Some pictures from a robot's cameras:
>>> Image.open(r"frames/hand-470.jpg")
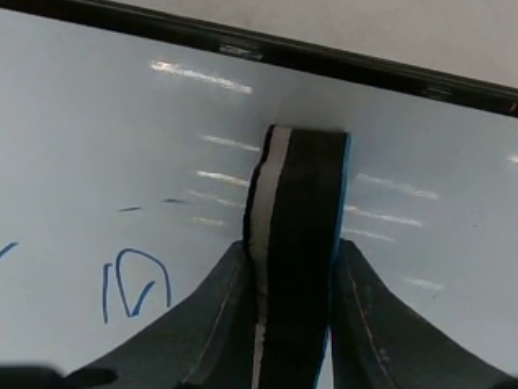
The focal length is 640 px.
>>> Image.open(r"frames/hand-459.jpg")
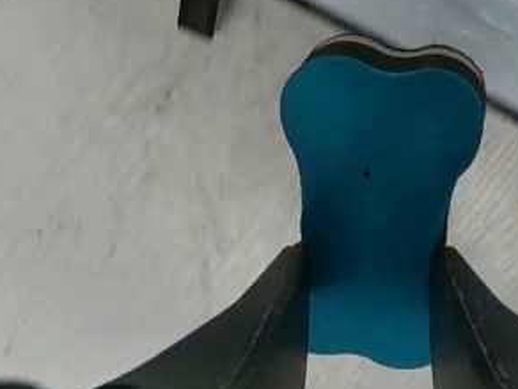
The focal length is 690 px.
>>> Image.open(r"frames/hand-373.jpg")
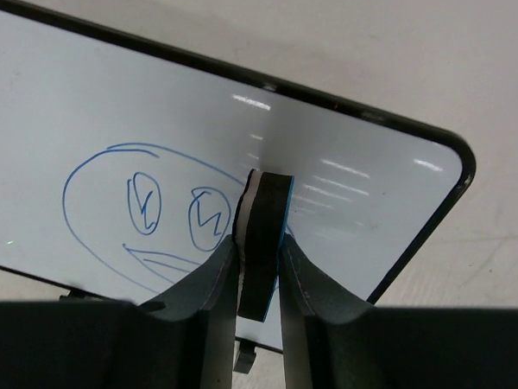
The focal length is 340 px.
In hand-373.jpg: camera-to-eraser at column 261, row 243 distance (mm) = 130
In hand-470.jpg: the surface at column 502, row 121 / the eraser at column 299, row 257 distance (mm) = 57
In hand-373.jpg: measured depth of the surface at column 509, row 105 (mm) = 303
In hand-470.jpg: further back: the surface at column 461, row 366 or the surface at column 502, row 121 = surface at column 502, row 121
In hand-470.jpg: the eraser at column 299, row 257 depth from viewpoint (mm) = 129
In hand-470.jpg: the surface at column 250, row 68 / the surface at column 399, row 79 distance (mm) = 35
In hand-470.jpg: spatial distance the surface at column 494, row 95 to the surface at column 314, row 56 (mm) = 42
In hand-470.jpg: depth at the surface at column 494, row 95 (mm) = 143
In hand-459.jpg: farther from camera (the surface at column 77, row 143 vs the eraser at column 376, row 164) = surface at column 77, row 143
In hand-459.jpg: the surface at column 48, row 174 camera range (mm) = 289
